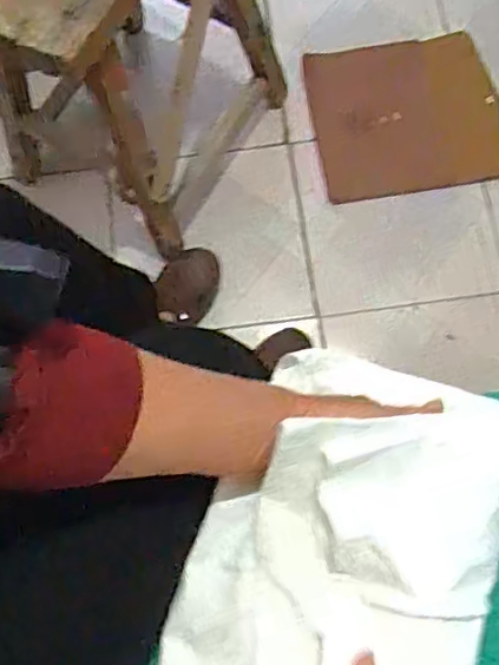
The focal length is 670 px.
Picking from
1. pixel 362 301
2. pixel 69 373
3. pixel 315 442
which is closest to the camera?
pixel 69 373

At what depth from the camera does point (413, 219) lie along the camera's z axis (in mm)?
1074

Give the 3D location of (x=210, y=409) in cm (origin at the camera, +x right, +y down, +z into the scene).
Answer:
(-2.2, 4.5, 38.6)

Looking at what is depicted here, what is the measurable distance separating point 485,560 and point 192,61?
2.248 ft

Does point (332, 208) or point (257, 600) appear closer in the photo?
point (257, 600)

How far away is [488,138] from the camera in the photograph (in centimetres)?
109.9

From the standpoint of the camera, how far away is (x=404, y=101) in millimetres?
1146

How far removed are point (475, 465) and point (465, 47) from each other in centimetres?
96.7

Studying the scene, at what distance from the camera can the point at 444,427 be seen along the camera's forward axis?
42.9 centimetres

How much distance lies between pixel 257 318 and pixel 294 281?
0.088m

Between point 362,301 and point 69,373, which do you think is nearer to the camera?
point 69,373

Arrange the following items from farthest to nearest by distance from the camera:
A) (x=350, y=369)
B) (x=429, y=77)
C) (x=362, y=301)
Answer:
(x=429, y=77)
(x=362, y=301)
(x=350, y=369)

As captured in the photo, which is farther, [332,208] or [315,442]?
[332,208]

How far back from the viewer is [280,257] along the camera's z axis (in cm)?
107.3

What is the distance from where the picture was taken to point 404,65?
116.7 cm

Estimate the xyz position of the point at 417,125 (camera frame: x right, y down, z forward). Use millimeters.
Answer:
(286, -352, 1132)

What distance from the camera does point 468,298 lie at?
1.038m

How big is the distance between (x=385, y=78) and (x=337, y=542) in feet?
3.183

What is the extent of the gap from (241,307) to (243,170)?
24.2 centimetres

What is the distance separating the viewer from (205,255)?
0.996 meters

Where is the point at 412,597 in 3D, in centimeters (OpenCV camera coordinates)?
(10.0, 16.3, 40.3)

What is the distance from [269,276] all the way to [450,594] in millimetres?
711

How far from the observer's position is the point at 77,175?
3.441 feet
